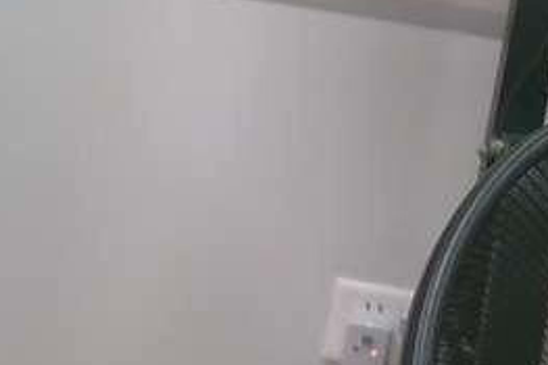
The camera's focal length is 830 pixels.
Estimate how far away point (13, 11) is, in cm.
81.3
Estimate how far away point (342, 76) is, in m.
0.80
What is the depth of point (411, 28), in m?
0.80
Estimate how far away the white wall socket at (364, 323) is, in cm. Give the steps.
Actual span ≈ 6.4 cm
Edges: (328, 317), (391, 329)
Span in pixels = √((391 − 328)² + (329 − 317)²) = 64 px
Distance = focal length × actual span ÷ span in pixels = 830 × 6.4 ÷ 64 = 83.0 cm
